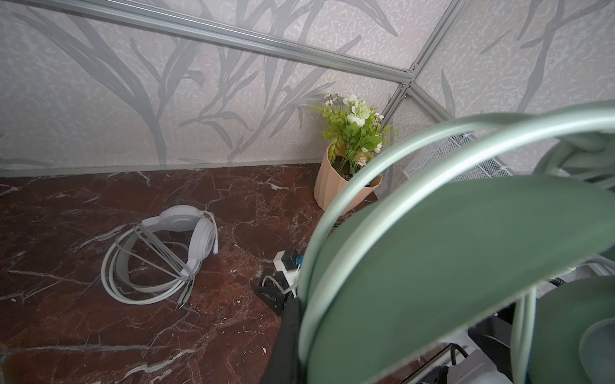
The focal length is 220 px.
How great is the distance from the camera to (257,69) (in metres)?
0.591

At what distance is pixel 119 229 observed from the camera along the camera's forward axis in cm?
52.6

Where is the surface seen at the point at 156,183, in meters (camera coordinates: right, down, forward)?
(-0.437, -0.021, 0.628)

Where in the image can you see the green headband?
(465, 250)

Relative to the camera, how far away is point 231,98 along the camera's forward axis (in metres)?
0.623

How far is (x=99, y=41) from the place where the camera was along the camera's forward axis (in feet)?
1.422

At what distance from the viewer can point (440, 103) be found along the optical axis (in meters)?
0.729

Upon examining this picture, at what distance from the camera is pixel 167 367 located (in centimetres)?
41.3

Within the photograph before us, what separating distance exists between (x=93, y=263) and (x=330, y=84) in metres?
0.765

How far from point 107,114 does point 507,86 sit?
3.407 feet

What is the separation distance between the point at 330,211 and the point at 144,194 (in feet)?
2.241

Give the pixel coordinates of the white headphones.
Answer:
(173, 253)

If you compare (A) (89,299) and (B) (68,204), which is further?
(B) (68,204)

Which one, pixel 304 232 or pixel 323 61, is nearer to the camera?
pixel 323 61

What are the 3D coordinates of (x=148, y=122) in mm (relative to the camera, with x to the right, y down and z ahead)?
(-427, -176, 584)

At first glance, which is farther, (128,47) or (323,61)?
(323,61)

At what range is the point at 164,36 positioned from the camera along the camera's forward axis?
18.38 inches

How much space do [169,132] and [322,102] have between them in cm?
49.0

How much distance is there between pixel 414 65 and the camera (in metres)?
0.764
